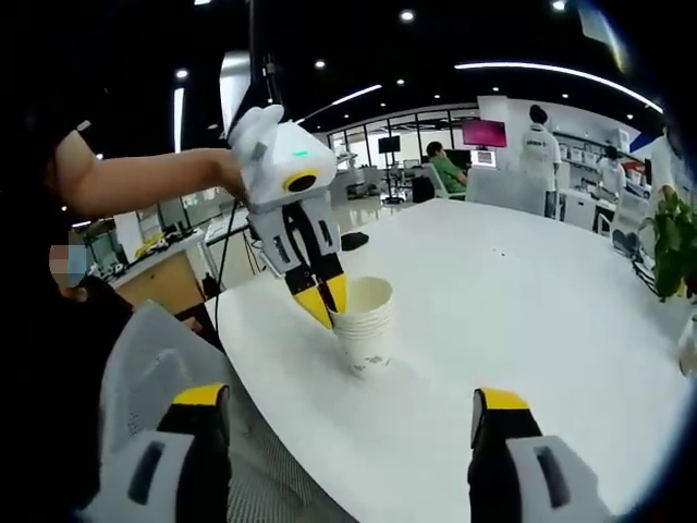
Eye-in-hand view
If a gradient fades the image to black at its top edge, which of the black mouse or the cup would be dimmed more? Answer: The black mouse
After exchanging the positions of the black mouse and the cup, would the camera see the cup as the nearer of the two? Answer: No
